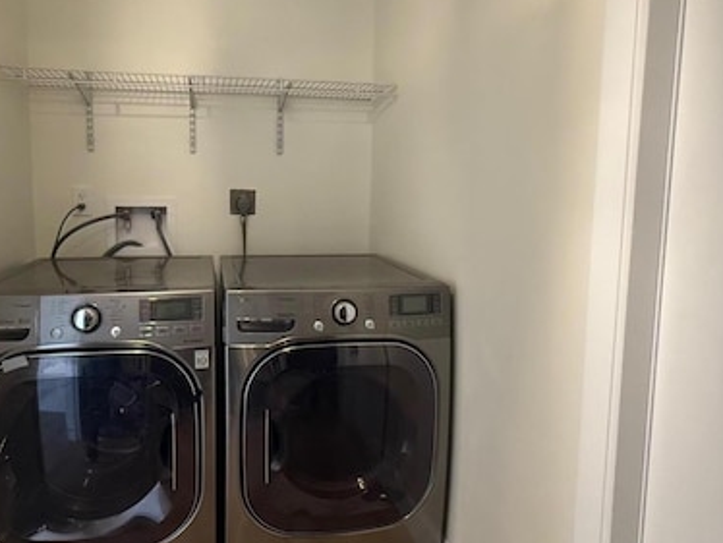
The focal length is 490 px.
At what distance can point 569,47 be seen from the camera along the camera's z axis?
104cm

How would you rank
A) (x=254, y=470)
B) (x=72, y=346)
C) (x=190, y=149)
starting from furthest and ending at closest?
(x=190, y=149) > (x=254, y=470) > (x=72, y=346)

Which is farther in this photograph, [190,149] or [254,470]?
[190,149]

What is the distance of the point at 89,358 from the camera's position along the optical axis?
1.18m

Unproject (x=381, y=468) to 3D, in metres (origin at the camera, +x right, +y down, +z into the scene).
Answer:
(0.04, 0.57, 1.54)

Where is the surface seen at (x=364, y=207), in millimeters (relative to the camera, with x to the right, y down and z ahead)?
(-8, -297, 2235)

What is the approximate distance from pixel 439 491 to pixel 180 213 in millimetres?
1373

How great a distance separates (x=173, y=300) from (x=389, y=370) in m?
0.64

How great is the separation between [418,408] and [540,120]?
2.78 feet

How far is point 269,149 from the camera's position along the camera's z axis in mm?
2040

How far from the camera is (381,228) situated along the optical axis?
2101mm

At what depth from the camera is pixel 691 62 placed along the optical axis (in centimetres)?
90

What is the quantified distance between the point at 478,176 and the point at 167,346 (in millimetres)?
943

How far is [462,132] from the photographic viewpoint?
145 cm

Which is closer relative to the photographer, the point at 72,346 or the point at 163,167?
the point at 72,346

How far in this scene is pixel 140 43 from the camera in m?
1.79

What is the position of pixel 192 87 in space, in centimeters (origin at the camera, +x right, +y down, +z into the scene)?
(-70, -75, 187)

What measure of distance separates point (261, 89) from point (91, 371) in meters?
1.31

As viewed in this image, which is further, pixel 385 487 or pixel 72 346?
pixel 385 487

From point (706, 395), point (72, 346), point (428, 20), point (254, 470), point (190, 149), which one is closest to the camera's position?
point (706, 395)

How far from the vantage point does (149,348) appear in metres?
1.23

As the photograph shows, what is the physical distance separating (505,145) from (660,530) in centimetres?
83

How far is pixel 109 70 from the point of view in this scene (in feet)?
5.80
